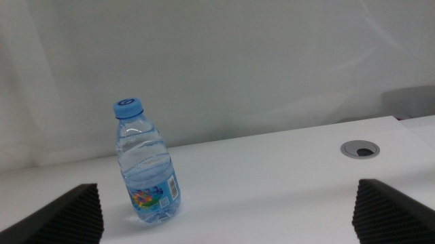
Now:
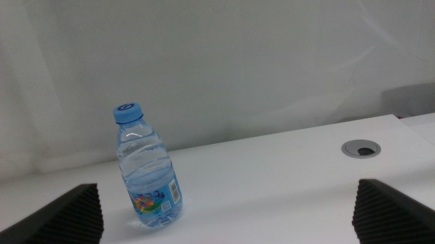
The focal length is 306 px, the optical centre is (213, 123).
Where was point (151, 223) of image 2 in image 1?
[149, 219]
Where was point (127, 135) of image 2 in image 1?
[127, 130]
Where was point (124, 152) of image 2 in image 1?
[123, 147]
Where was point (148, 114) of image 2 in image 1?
[148, 110]
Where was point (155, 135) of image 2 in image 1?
[155, 131]
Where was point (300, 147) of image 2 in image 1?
[299, 146]
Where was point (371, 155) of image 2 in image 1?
[370, 156]
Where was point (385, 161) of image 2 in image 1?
[383, 162]
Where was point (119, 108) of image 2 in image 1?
[119, 103]
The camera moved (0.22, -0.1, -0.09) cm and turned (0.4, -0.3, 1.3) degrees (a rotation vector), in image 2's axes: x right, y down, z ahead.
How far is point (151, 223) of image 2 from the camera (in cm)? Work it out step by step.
Match in image 1: (149, 219)
Lens distortion: small
With the camera's turn undone = (149, 219) rotated by (-0.4, 0.3, -1.3) degrees = (153, 223)
Parallax in x = 153 - 151 = 2 px, too small to triangulate
Estimated depth ≈ 40.2 cm
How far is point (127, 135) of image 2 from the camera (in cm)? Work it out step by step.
Match in image 1: (127, 130)
Lens distortion: small
With the camera's turn undone = (127, 130) rotated by (-0.4, 0.3, -1.3) degrees = (129, 134)
Parallax in x = 129 - 127 = 2 px, too small to triangulate
Estimated depth ≈ 36.1 cm
